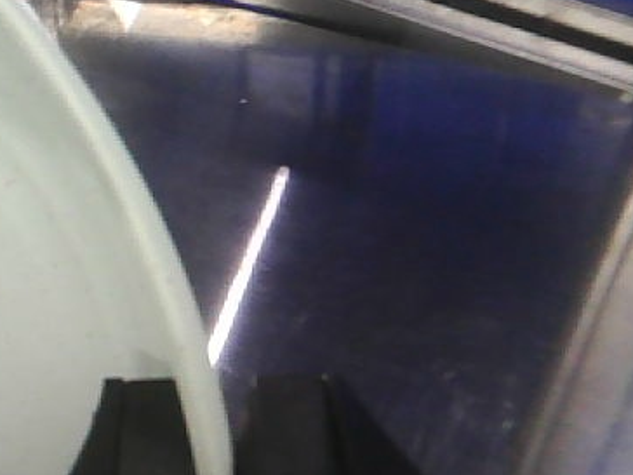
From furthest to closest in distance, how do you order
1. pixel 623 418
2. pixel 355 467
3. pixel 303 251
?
pixel 303 251, pixel 623 418, pixel 355 467

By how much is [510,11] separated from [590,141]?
0.417 ft

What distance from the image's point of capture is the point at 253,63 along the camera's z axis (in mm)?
693

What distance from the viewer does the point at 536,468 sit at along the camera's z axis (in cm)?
47.1

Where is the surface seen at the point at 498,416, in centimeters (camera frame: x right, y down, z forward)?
(9.8, 9.8, 49.2)

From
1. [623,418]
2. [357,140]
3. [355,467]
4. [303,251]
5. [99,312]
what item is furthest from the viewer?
[357,140]

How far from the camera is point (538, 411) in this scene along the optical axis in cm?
49.4

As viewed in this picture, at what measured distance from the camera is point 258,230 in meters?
0.566

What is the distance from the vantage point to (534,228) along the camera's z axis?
58.2cm

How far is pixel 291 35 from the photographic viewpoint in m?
0.719

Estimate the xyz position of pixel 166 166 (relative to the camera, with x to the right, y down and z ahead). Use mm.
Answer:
(-106, -50, 600)

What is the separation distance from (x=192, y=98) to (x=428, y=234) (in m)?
0.216

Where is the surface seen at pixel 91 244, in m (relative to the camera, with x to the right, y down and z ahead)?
(-0.033, 0.001, 0.125)

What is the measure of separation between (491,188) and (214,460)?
1.737ft

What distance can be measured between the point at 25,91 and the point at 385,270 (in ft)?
1.465

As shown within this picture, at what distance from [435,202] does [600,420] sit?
176mm

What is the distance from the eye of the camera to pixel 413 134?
2.102 feet

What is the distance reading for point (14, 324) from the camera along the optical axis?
0.143 meters

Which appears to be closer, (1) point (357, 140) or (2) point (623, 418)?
(2) point (623, 418)

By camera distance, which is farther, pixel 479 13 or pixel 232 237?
pixel 479 13

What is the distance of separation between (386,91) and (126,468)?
0.604 metres

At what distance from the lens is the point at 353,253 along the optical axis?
1.838ft

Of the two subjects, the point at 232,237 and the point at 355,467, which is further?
the point at 232,237
